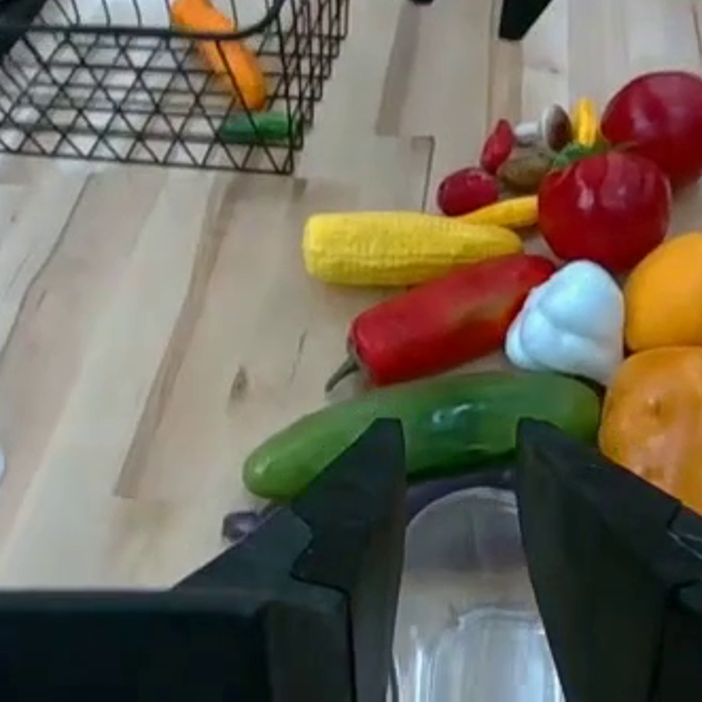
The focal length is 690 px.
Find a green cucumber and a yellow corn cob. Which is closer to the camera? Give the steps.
Green cucumber: at (461, 412), depth ≈ 30.4 cm
Yellow corn cob: at (365, 247), depth ≈ 36.6 cm
Comparison: 30.4 < 36.6
Answer: green cucumber
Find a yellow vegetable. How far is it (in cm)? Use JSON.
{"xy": [696, 281], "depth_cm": 31.7}
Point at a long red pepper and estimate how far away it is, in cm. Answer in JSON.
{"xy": [437, 327], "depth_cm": 34.0}
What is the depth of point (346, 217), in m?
0.38
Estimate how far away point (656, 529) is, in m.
0.07
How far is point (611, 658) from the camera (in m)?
0.07
